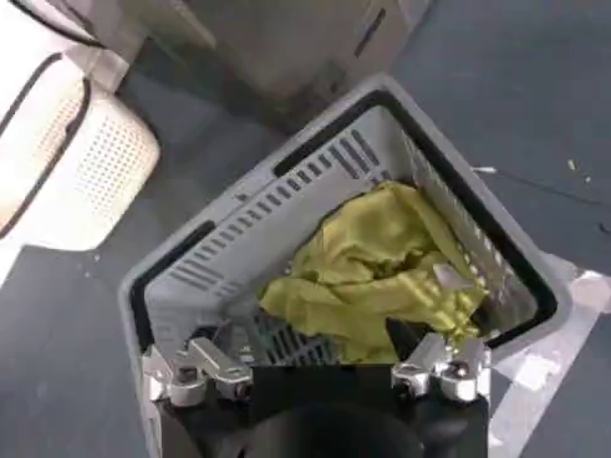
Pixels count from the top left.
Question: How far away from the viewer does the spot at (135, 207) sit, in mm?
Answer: 741 millimeters

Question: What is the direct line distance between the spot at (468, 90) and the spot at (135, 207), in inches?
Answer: 22.8 inches

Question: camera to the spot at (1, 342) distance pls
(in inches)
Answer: 33.2 inches

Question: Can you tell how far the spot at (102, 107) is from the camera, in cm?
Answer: 61.2 centimeters

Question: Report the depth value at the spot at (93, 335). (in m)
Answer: 0.715 meters

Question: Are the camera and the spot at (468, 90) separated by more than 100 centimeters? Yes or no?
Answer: no

